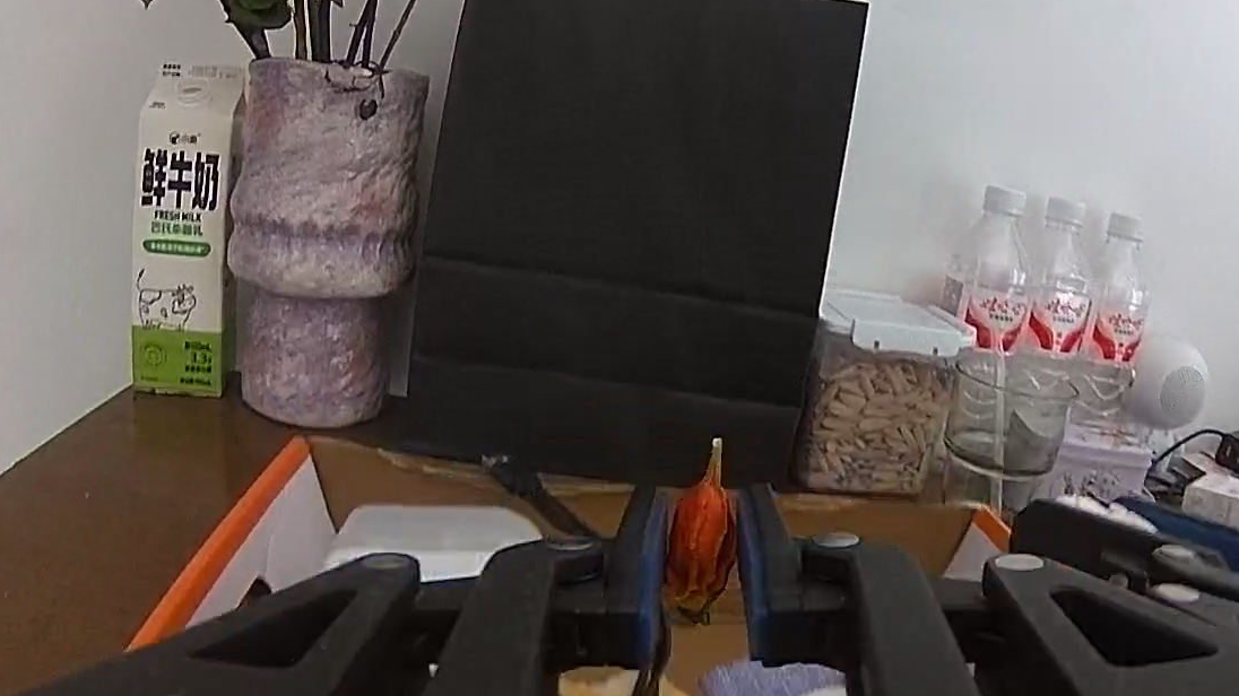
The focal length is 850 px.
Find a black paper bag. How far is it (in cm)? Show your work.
Position in the image: (643, 139)
Endpoints: (431, 190), (826, 255)
Apparent size = sqrt((826 - 431)^2 + (255 - 190)^2) = 400 px
Real size ≈ 24.7 cm
Distance = focal length * real size / apparent size = 850 * 24.7 / 400 = 52.5 cm
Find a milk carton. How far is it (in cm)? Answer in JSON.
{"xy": [191, 113], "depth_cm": 48.4}
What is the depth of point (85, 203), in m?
0.567
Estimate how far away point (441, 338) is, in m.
0.512
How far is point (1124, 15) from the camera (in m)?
0.629
